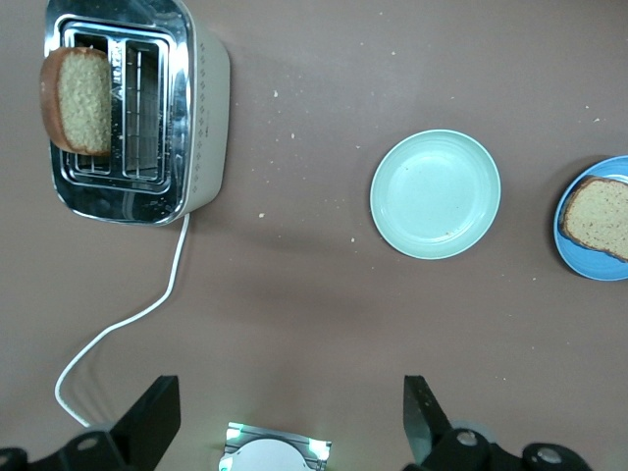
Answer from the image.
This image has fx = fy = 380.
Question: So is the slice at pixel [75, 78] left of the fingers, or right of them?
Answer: Left, I think.

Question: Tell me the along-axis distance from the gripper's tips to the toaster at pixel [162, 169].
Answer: 10.2 inches in the pointing direction.

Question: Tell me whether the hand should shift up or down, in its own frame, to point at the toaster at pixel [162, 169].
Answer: Go up.

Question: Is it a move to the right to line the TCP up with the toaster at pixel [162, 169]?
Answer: no

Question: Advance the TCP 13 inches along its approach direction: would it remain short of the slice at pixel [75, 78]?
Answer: no

